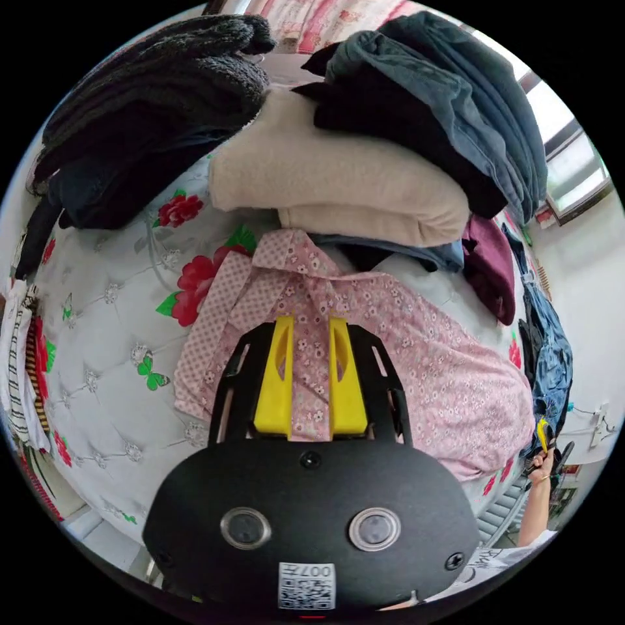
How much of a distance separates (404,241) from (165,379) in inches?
13.99

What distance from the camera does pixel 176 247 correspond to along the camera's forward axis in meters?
0.21

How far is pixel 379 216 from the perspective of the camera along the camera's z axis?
19.0cm

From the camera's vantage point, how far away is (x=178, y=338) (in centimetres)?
18.8

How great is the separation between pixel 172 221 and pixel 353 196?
10.83 inches

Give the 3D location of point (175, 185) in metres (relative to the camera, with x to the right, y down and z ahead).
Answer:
(-0.263, -0.250, 0.232)

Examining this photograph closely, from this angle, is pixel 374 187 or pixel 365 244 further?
pixel 365 244

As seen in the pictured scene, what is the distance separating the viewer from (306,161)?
0.12 meters

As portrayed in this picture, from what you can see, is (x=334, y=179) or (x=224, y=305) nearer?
(x=334, y=179)

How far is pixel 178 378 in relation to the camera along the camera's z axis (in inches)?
6.89

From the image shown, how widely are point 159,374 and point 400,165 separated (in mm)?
343

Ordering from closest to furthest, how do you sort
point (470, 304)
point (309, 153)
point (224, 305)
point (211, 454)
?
point (211, 454)
point (309, 153)
point (224, 305)
point (470, 304)

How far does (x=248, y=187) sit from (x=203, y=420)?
0.812ft

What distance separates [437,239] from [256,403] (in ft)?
0.88

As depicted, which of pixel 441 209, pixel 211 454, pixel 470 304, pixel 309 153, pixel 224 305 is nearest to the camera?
pixel 211 454

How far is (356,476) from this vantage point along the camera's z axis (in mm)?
41

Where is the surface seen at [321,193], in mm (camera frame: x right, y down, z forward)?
(7, -113, 146)

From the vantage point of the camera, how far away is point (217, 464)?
0.04 meters

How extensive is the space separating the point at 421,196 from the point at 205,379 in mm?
302

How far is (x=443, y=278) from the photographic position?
313mm

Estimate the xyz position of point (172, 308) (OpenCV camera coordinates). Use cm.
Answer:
(-18.0, -1.2, 19.4)

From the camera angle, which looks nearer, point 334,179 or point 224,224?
point 334,179

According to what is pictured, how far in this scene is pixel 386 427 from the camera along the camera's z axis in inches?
2.37
